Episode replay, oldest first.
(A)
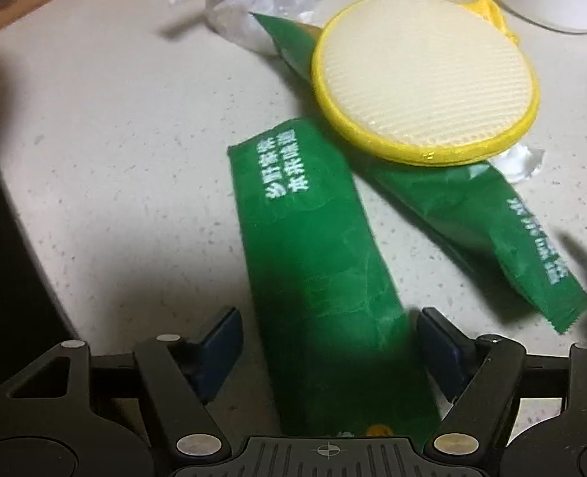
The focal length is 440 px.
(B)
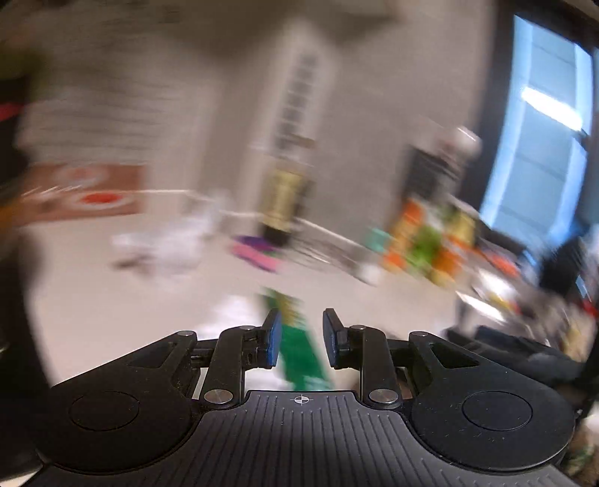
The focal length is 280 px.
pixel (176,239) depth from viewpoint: 40.6 cm
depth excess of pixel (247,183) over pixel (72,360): 44.4 cm
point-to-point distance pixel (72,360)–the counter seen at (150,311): 12.8 cm
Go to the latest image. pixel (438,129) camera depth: 55.2 cm
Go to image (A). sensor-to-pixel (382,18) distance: 19.3 cm
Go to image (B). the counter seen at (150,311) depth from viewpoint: 30.4 cm
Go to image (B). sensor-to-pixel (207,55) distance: 56.3 cm
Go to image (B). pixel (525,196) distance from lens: 178.9 cm
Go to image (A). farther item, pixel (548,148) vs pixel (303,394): pixel (548,148)
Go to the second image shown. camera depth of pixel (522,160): 174.7 cm
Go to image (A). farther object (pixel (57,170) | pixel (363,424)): pixel (57,170)
